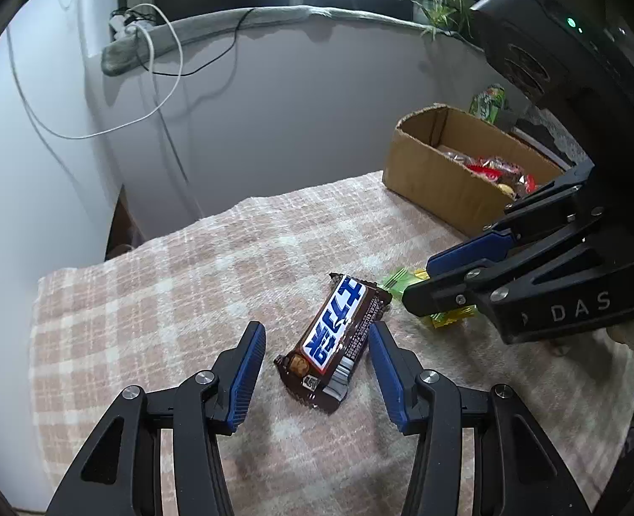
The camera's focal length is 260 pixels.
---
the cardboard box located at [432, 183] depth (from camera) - 190 mm
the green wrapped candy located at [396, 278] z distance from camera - 169 mm
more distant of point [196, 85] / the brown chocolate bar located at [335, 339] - point [196, 85]
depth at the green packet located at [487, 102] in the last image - 637 mm
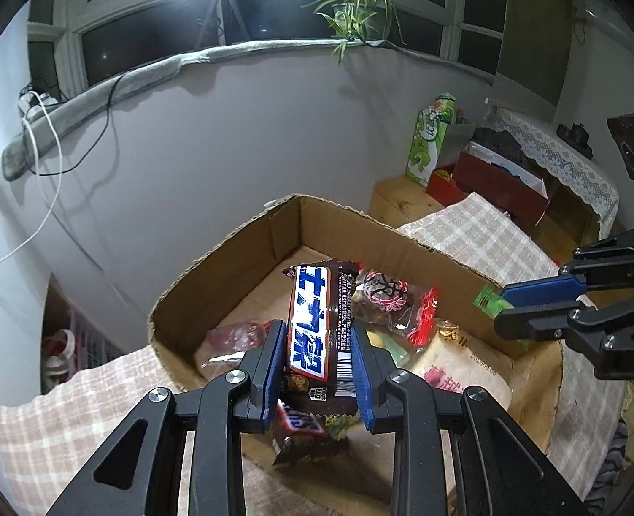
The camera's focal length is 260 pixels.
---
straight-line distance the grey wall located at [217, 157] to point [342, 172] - 349 mm
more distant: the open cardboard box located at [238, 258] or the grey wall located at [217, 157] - the grey wall
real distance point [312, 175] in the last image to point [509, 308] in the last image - 597 mm
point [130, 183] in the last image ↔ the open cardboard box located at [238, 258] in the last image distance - 406 mm
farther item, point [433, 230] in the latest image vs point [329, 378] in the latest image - point [433, 230] in the latest image
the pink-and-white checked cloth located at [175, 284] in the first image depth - 159 mm
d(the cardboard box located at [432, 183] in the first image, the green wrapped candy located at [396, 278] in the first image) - 87 mm
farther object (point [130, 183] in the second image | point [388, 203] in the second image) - point [388, 203] in the second image
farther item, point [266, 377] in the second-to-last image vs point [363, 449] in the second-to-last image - point [266, 377] in the second-to-last image
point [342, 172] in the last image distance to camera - 693 mm
